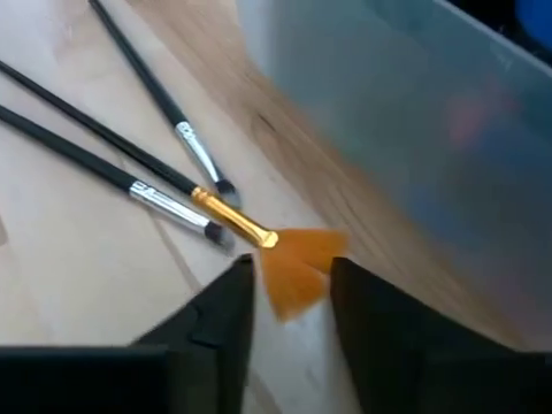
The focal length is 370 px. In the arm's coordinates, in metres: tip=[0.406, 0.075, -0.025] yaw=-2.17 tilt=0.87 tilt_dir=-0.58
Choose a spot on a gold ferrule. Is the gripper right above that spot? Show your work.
Gold ferrule: pixel (261, 236)
Where the gripper would land: (295, 273)
Gap right in the picture: about -0.009 m
Gap up in the picture: about 0.012 m
Picture right, in the arm's axes = (cos(yaw), sin(yaw)) = (cos(-2.17), sin(-2.17)) = (-0.564, -0.826)
Picture up, in the arm's axes = (-sin(yaw), cos(yaw)) = (0.826, -0.564)
Move = gap right * picture right + gap up * picture up = -0.009 * (-0.564, -0.826) + 0.012 * (0.826, -0.564) = (0.015, 0.001) m
Target = tip + move = (0.406, 0.075) + (0.015, 0.001) = (0.421, 0.076) m
Length of the move = sqrt(0.015^2 + 0.001^2) = 0.015 m
Lined up (within 0.02 m)? 0.015 < 0.02, so yes
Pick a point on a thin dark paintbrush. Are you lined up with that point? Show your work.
Thin dark paintbrush: pixel (140, 191)
Where the gripper would land: (295, 273)
Gap right in the picture: about -0.049 m
Gap up in the picture: about 0.028 m
Picture right, in the arm's axes = (cos(yaw), sin(yaw)) = (cos(-2.17), sin(-2.17)) = (-0.564, -0.826)
Picture up, in the arm's axes = (-sin(yaw), cos(yaw)) = (0.826, -0.564)
Move = gap right * picture right + gap up * picture up = -0.049 * (-0.564, -0.826) + 0.028 * (0.826, -0.564) = (0.051, 0.025) m
Target = tip + move = (0.406, 0.075) + (0.051, 0.025) = (0.457, 0.100) m
Length of the move = sqrt(0.051^2 + 0.025^2) = 0.057 m
Lined up (within 0.02 m)? 0.057 >= 0.02, so no
